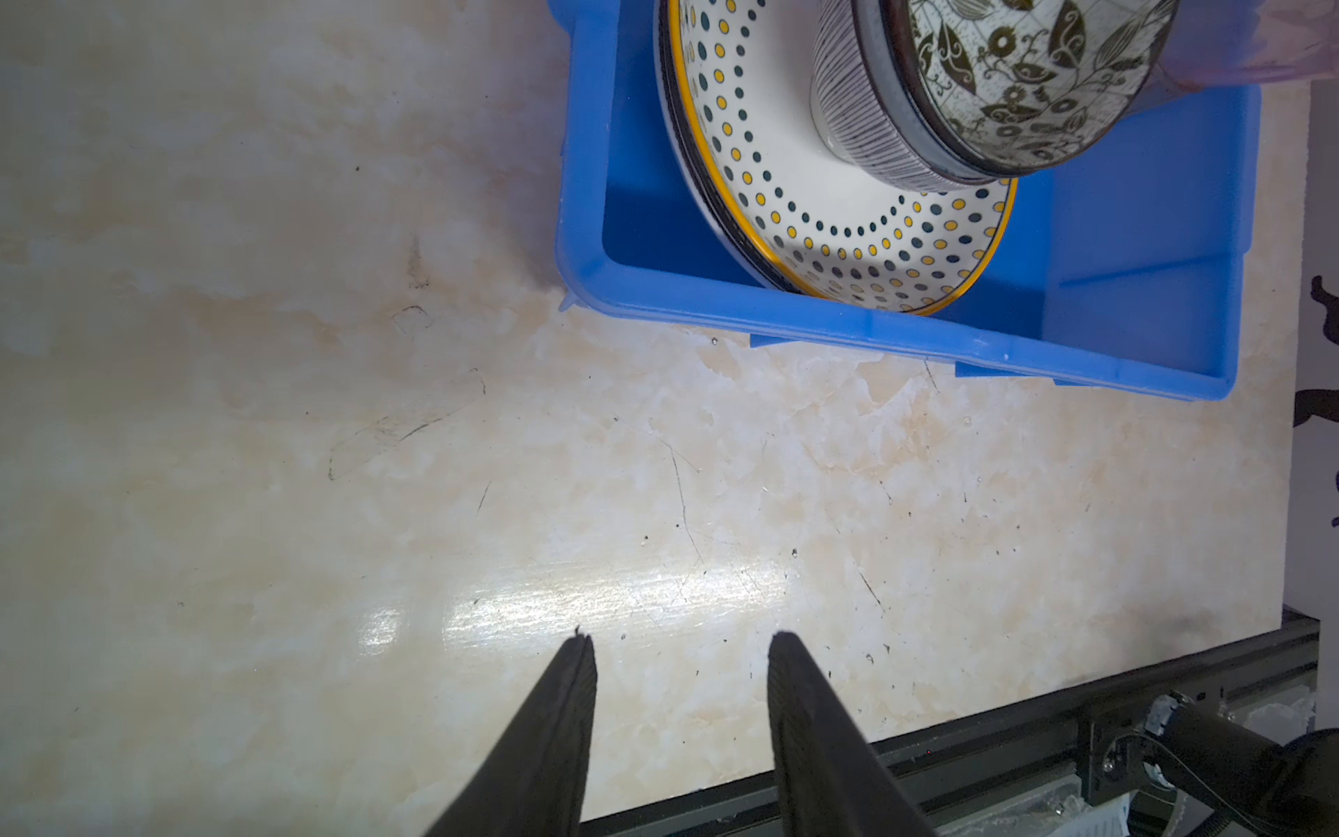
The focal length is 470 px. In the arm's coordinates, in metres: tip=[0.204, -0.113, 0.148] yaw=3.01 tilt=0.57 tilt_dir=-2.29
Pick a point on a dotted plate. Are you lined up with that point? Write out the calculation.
Dotted plate: at (839, 236)
Spot straight below the gripper: (570, 514)
Offset right in the image ≈ 0.126 m
Offset up in the image ≈ 0.128 m
Image right, in the arm's axes = (cos(yaw), sin(yaw)) = (cos(3.01), sin(3.01)) = (-0.991, 0.131)
Image up, in the arm's axes = (-sin(yaw), cos(yaw)) = (-0.131, -0.991)
Move = offset right × image right + offset up × image up = 0.126 × (-0.991, 0.131) + 0.128 × (-0.131, -0.991) = (-0.142, -0.110) m
Target = tip + move = (0.204, -0.113) + (-0.142, -0.110) = (0.062, -0.223) m
Length of the move = √((-0.142)² + (-0.110)²) = 0.180 m
Lined up (within 0.02 m)? 0.180 ≥ 0.02, so no
